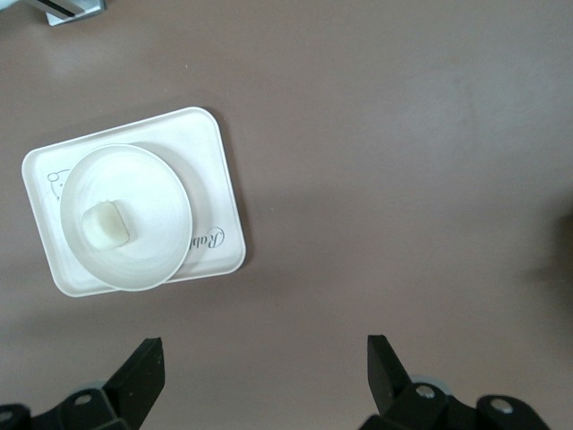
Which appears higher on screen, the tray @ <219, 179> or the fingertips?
the tray @ <219, 179>
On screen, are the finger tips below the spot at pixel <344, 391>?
no
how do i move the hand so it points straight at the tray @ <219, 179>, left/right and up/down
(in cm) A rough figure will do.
left: 8 cm, up: 7 cm
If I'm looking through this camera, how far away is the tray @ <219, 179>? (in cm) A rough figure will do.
roughly 45 cm
